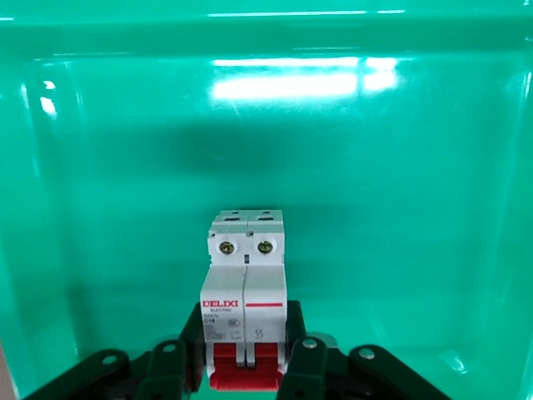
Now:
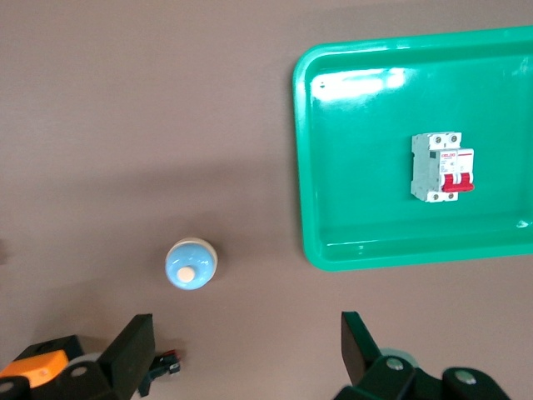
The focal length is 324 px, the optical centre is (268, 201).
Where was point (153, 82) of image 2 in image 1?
out of view
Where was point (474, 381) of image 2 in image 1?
on the gripper
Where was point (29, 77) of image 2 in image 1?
out of view
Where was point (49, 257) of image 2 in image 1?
out of view
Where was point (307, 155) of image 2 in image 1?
out of view
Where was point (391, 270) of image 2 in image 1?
out of view
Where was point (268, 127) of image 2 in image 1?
out of view
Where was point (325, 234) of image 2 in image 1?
hidden
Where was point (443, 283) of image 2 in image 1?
out of view
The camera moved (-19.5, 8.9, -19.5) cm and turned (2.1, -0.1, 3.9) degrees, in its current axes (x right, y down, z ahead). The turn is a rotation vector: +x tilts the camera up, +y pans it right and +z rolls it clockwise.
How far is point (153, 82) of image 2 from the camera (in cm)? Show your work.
Match in image 1: out of view, so can't triangulate
Estimated depth ≈ 37.3 cm
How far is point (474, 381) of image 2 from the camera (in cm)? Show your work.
Match in image 1: it moves with the camera, so can't triangulate
Estimated depth ≈ 9.2 cm
